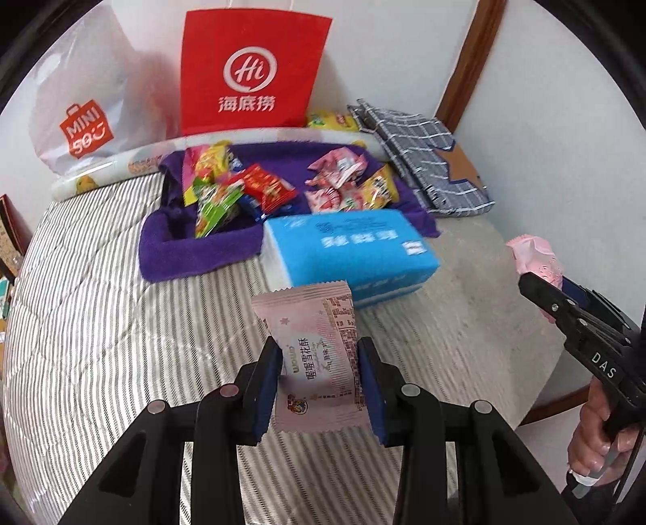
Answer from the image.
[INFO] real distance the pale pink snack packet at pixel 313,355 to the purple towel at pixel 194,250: 0.161 m
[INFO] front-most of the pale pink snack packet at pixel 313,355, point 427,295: The pale pink snack packet at pixel 313,355
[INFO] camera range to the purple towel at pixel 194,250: 0.207 m
